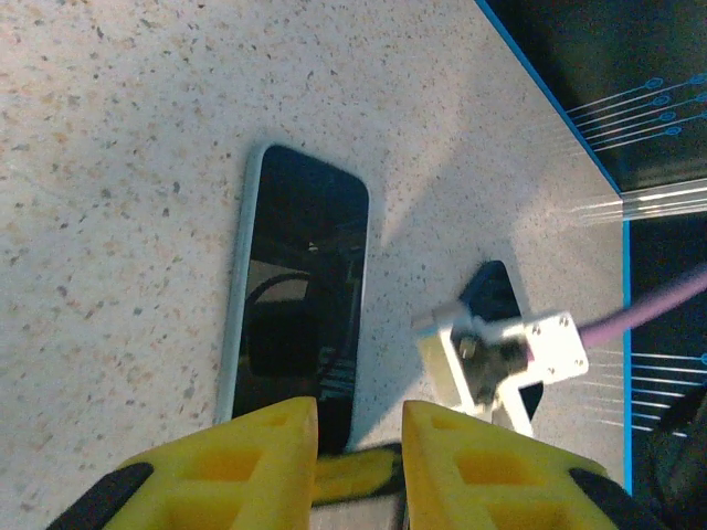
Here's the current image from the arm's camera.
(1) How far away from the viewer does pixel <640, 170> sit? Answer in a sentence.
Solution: Seen from the camera, pixel <640, 170> lies at a depth of 65.9 centimetres.
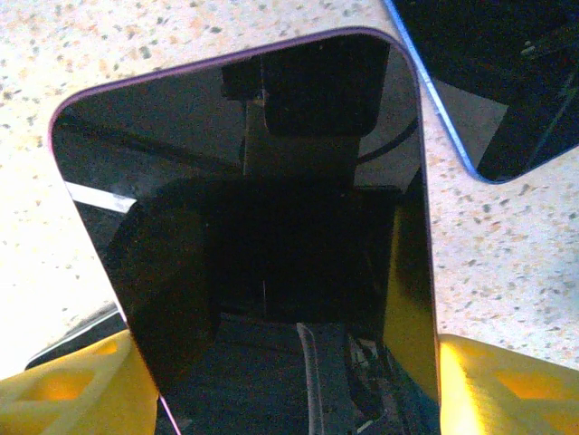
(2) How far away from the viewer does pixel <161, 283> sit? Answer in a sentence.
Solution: Seen from the camera, pixel <161, 283> lies at a depth of 7.9 centimetres.
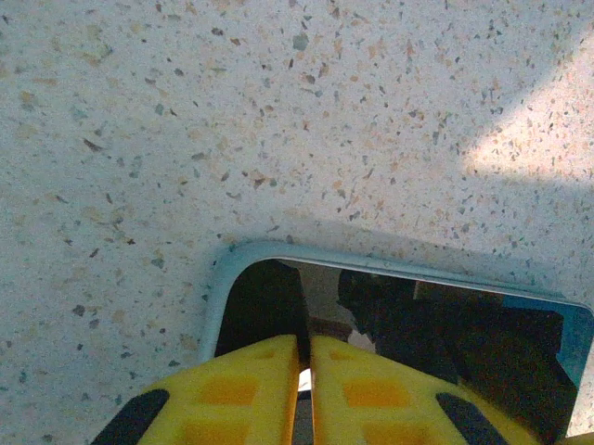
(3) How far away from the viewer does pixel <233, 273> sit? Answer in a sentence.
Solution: Seen from the camera, pixel <233, 273> lies at a depth of 8.9 centimetres.
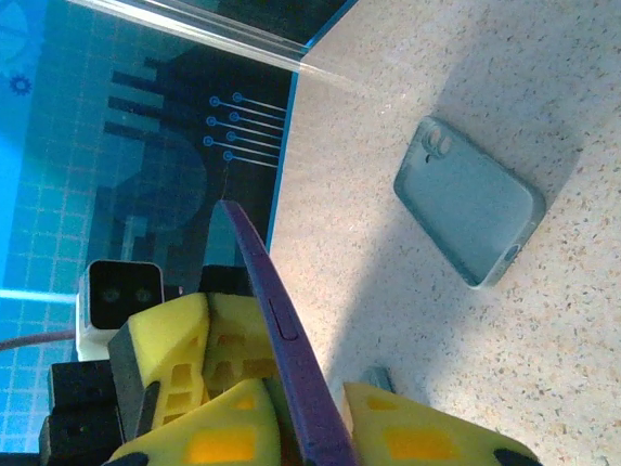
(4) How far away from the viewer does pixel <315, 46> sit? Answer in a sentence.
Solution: Seen from the camera, pixel <315, 46> lies at a depth of 70.6 centimetres.
